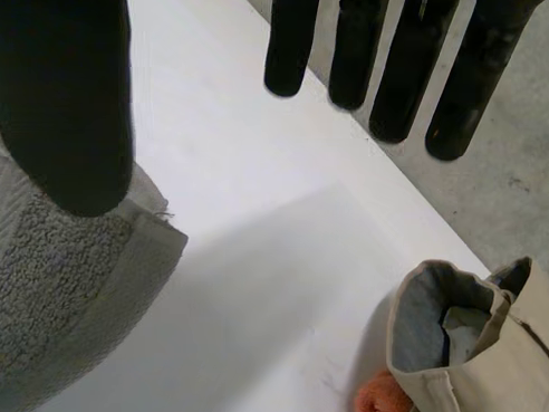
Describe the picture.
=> Black gripper fingers reach over a white surface with a grey towel on the left and a beige fabric item beside a bit of orange cloth at the lower right, with a grey floor beyond.
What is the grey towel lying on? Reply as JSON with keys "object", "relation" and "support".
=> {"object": "grey towel", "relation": "on", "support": "white surface"}
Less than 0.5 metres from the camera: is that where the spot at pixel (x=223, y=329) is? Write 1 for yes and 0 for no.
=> 1
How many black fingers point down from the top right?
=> There are four black fingers at the top right.
